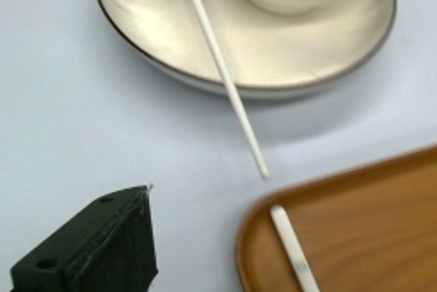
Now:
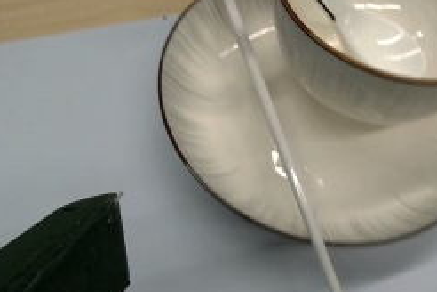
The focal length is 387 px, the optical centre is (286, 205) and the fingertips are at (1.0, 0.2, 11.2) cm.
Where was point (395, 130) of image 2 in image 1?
[313, 25]
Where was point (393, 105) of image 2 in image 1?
out of view
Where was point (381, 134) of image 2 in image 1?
[300, 27]
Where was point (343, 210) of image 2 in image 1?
[263, 80]
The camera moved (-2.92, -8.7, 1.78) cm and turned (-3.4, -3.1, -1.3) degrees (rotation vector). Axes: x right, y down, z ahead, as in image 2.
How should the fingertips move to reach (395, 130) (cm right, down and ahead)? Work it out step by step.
In image 1: (313, 25)
Lens distortion: small
Corrected for the turn = (313, 25) rotated by (3.4, 3.1, 1.3) degrees = (340, -4)
Disparity in y = -4 − 130 = -134 px
Pixels from centre = -4 − 205 = -209 px
Depth = (focal length × move down − pixels from centre × move ahead) ÷ disparity = (387 × (-8.7) − (-209) × 1.78) ÷ (-134) = (-3366.9 − (-372.02)) ÷ (-134) = -2994.88 ÷ (-134) = 22.3 cm
Right of the camera = (x − centre x) × depth ÷ focal length = (395 − 286) × 22.3 ÷ 387 = 6.3 cm
Down from the camera = (y − centre y) × depth ÷ focal length = (130 − 205) × 22.3 ÷ 387 = -4.3 cm
From the fingertips = (right, down, depth) − fingertips = (6.3, -4.3, 22.3) − (1.0, 0.2, 11.2) = (5.3, -4.5, 11.1) cm
Would closing now pinch that exact spot? no
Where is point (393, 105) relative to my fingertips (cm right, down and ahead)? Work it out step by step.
In image 1: out of view, so can't triangulate
Depth ≈ 17.1 cm
Right of the camera = (x − centre x) × depth ÷ focal length = (393 − 286) × 17.1 ÷ 387 = 4.7 cm
Down from the camera = (y − centre y) × depth ÷ focal length = (105 − 205) × 17.1 ÷ 387 = -4.4 cm
From the fingertips = (right, down, depth) − fingertips = (4.7, -4.4, 17.1) − (1.0, 0.2, 11.2) = (3.7, -4.6, 5.9) cm
Would closing now pinch that exact spot? no
